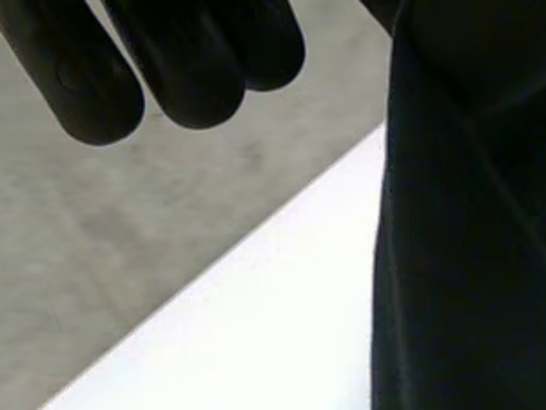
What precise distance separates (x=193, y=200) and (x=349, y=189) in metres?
0.167

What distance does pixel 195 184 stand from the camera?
2.502 feet

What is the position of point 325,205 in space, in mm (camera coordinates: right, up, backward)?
(56, 0, -766)

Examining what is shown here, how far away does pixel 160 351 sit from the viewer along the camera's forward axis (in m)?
0.660

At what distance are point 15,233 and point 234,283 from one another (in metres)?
0.210

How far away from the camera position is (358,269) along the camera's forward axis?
621mm

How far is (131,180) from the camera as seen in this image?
0.720 m

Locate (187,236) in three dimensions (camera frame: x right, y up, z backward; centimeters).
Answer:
(-9.0, -3.2, -76.0)

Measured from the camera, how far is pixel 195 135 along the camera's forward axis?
759 mm

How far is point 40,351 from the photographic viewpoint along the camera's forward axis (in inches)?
26.62

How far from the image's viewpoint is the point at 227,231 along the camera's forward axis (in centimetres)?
78.8

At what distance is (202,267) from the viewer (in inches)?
30.36

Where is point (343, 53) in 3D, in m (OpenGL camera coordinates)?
(0.087, 0.188, -0.866)

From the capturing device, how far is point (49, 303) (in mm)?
679

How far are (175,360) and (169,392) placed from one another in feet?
0.147
